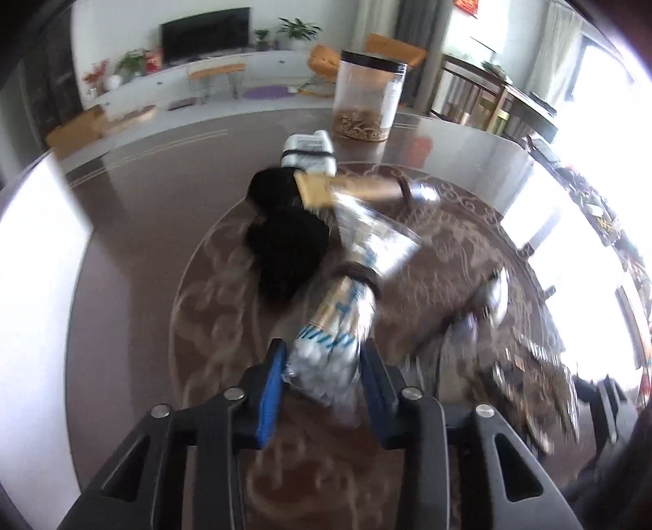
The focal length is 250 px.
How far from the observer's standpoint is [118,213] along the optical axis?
0.182 meters

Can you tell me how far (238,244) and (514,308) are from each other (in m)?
0.235

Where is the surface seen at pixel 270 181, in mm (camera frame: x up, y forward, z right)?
(66, 156, -34)

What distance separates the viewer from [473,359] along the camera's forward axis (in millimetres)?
144

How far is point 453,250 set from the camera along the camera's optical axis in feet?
0.644

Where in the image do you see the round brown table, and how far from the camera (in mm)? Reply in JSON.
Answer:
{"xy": [135, 261], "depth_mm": 156}

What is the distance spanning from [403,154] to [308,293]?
0.240 m

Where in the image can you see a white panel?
(29, 306)

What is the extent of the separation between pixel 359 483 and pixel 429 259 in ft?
0.544

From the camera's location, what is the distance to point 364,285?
0.132 m

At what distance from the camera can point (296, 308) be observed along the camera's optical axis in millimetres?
152

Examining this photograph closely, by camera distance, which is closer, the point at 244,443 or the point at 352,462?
the point at 244,443

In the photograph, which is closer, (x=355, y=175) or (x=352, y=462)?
(x=352, y=462)

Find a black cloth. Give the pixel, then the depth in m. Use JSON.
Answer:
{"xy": [285, 245], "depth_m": 0.133}

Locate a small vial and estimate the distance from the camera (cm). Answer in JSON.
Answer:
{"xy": [351, 190], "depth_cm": 17.5}

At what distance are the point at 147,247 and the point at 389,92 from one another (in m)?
0.297

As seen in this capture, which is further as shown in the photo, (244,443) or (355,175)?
(355,175)

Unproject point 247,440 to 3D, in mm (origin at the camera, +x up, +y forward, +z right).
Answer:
(-48, 62, -22)

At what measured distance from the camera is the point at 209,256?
0.544 ft

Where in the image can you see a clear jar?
(369, 102)

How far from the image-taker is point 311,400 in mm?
123

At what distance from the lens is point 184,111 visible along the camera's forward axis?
154.8cm
